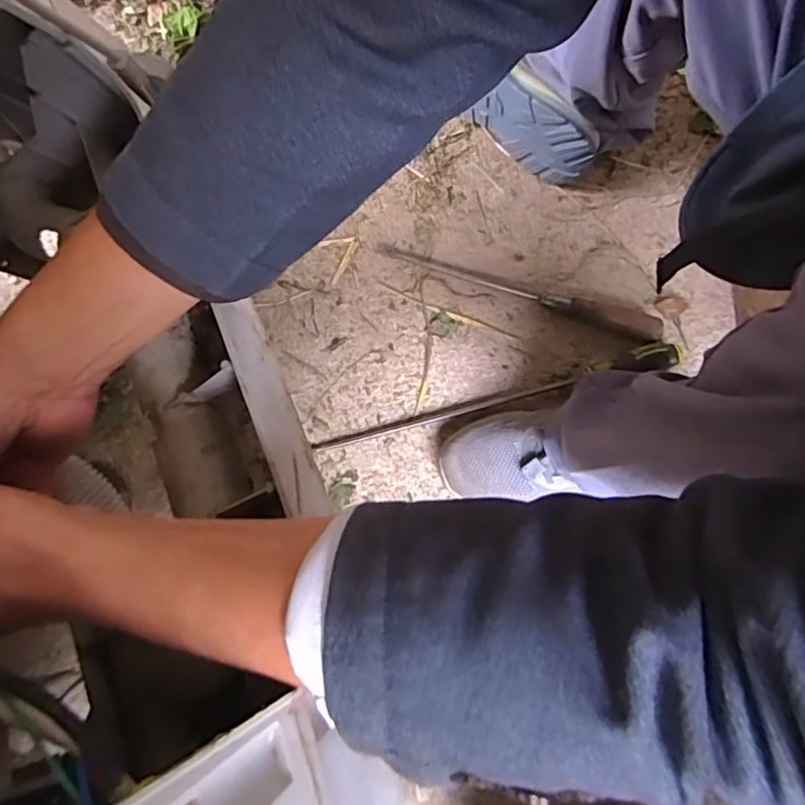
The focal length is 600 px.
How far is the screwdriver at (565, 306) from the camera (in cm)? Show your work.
Edge pixels: (382, 245), (664, 338)
True size parallel to the image plane ≈ 32.7 cm
Apparent size = √((664 - 382)² + (338 - 245)²) = 297 px
Depth = focal length × true size / apparent size = 600 × 32.7 / 297 = 66.1 cm
